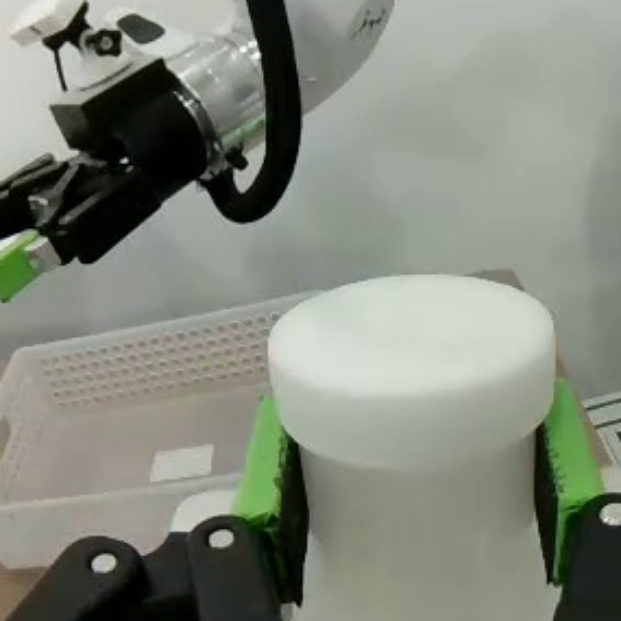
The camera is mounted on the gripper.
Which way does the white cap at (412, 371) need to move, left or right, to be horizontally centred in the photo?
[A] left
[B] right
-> [A]
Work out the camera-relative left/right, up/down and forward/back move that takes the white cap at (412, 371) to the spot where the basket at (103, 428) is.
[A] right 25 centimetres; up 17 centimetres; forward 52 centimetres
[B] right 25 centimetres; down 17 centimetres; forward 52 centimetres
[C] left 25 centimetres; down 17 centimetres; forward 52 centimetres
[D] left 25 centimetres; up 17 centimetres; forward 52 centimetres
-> [C]
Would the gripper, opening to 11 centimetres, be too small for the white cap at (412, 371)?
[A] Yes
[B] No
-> [B]
